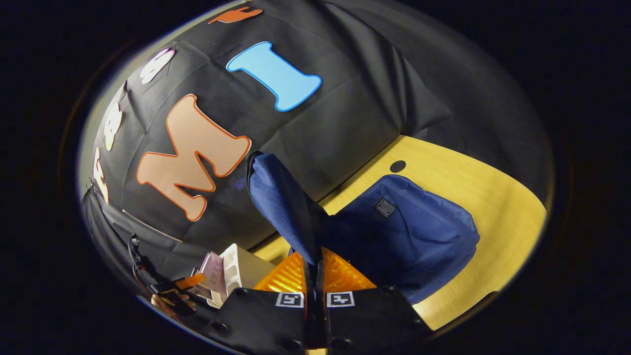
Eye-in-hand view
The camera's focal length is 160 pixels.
> Let me know the depth of the bookshelf at (235,268). Report lengths in cm.
approximately 30.3 centimeters
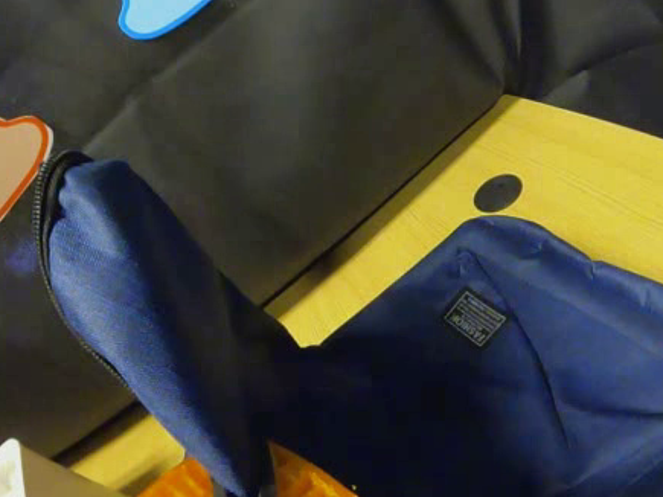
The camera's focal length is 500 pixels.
> Let me know the depth of the schoolbag at (144,290). Report lengths in cm.
approximately 10.1 centimeters
